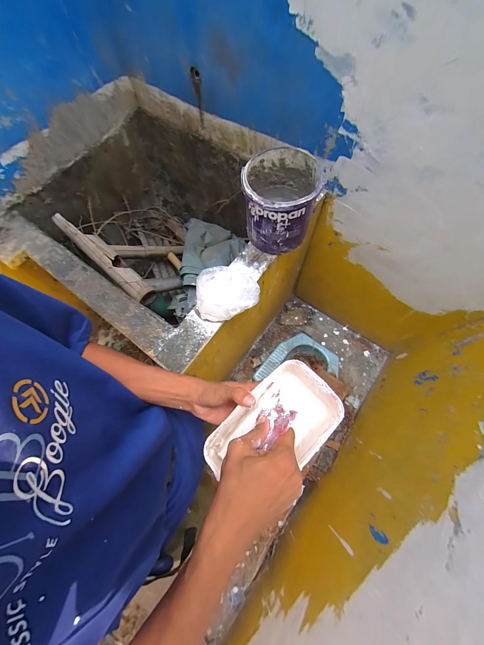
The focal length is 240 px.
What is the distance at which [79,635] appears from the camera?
0.208 metres

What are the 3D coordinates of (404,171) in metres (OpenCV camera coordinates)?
(0.400, -0.372, 0.596)

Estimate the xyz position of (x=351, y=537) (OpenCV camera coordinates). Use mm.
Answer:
(338, 664, 746)

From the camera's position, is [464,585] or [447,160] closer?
[464,585]

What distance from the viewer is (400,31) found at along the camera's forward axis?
43.5cm

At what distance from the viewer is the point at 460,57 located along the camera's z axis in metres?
0.413

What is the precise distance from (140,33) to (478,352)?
4.641 ft

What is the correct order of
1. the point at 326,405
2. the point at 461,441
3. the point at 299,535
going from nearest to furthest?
the point at 326,405 < the point at 461,441 < the point at 299,535

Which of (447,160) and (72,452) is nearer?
(72,452)

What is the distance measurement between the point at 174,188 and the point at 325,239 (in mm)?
893

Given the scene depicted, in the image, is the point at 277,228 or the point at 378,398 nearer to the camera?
the point at 277,228

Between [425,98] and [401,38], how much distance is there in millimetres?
109

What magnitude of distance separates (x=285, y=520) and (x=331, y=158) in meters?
1.491

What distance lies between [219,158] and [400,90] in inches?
24.99

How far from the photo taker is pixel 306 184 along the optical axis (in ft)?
2.172

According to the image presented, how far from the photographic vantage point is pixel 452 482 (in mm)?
528

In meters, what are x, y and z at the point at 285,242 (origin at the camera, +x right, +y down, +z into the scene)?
(0.121, -0.222, 0.672)

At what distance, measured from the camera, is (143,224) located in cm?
125.7

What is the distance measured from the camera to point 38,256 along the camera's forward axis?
2.472ft

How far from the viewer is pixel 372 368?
1.299m

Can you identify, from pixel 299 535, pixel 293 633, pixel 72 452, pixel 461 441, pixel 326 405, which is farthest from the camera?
pixel 299 535

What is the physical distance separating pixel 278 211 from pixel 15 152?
2.750 feet

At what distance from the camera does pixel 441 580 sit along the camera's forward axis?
0.436 meters
